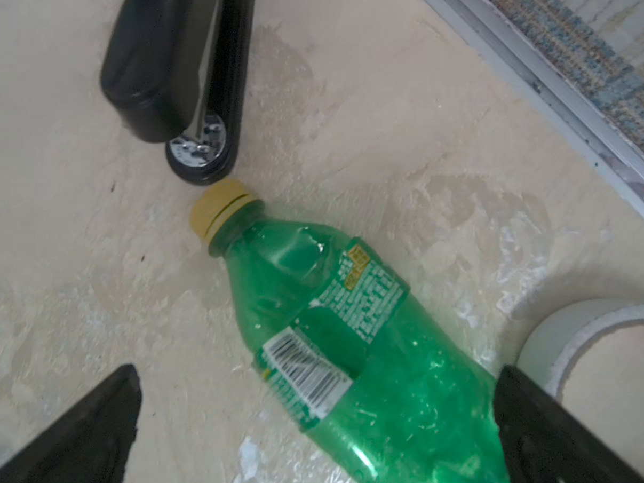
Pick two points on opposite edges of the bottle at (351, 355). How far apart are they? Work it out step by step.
True size ≈ 6.4 cm
Edges: (289, 413), (414, 298)
Size in the image = √((414 - 289)² + (413 - 298)²) = 170 px
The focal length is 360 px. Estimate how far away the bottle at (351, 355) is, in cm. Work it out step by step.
Depth = focal length × true size / size in the image = 360 × 6.4 / 170 = 13.6 cm
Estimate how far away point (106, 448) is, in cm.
8.2
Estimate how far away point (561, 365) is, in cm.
14.2
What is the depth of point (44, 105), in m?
0.201
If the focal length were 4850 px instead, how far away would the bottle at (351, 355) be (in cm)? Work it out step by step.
Depth = focal length × true size / size in the image = 4850 × 6.4 / 170 = 182.6 cm
